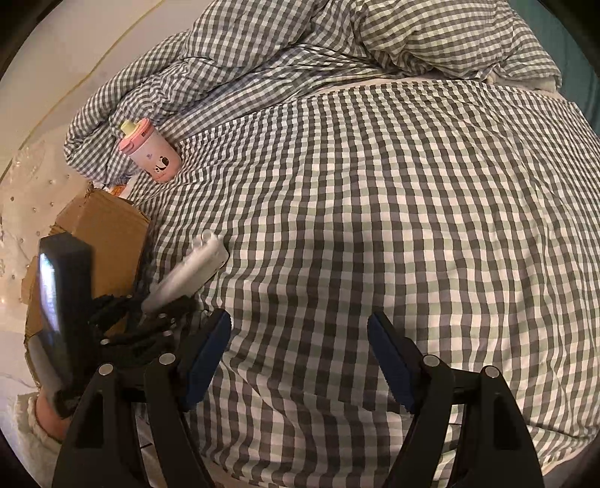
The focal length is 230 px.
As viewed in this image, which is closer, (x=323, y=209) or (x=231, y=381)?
(x=231, y=381)

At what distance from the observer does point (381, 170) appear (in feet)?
0.774

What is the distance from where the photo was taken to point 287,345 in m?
0.185

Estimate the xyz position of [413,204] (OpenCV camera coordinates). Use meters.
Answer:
(0.111, -0.047, 0.205)

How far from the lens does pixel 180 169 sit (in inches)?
17.10

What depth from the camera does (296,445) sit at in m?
0.134

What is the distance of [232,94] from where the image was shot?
378 millimetres

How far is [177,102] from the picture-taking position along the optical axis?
36.2cm

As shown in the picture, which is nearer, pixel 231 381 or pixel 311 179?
pixel 231 381

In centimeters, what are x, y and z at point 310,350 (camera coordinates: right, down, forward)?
(0.8, 8.1, 17.7)

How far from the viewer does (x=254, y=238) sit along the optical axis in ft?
0.831

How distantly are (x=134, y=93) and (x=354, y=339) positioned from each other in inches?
26.62

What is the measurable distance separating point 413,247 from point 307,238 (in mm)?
103

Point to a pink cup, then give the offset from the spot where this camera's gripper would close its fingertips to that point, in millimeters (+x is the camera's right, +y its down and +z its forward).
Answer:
[152, 156], offset (-301, -230, 241)

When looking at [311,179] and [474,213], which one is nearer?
[474,213]

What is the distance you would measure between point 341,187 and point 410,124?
0.475ft

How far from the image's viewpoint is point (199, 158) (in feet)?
1.332

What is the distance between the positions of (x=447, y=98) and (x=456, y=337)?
13.14 inches
